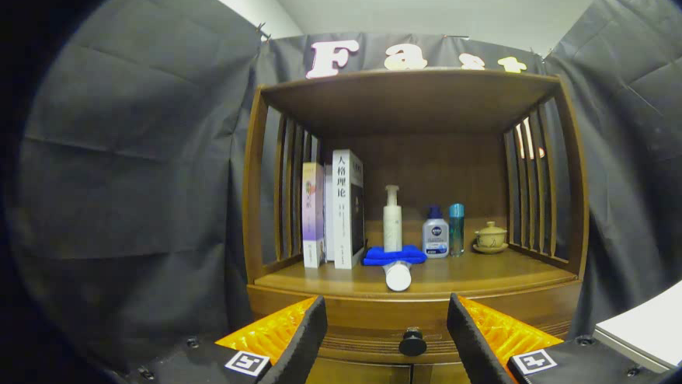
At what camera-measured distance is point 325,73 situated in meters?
1.230

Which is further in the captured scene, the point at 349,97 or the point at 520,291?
the point at 349,97

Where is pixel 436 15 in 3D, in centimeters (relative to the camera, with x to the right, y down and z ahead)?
(75.9, -192.9, 170.1)

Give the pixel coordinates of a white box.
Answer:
(673, 326)

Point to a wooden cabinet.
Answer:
(556, 221)

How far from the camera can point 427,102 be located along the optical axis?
18.17 inches

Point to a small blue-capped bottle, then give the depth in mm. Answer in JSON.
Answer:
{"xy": [436, 232], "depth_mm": 520}

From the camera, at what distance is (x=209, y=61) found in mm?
897

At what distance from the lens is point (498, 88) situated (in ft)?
1.174

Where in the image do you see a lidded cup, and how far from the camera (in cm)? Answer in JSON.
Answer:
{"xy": [491, 237], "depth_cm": 49.5}

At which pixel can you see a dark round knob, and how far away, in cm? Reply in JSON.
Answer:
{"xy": [412, 343], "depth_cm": 26.5}

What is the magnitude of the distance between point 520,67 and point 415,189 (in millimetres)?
1429

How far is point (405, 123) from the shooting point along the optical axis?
583 millimetres

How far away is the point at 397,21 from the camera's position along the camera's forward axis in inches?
72.84

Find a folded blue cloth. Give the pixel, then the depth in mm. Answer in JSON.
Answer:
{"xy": [392, 256], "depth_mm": 492}

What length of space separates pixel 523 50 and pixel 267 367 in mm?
2108

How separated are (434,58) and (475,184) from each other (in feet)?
3.568

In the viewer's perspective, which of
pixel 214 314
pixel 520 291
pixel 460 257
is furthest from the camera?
pixel 214 314

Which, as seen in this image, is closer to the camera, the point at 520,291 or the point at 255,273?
the point at 520,291

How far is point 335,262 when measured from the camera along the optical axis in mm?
477

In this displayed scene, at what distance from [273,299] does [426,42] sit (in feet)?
5.490

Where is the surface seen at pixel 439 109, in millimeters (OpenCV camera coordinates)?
(200, -204, 484)

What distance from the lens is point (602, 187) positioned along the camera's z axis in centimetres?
67.8
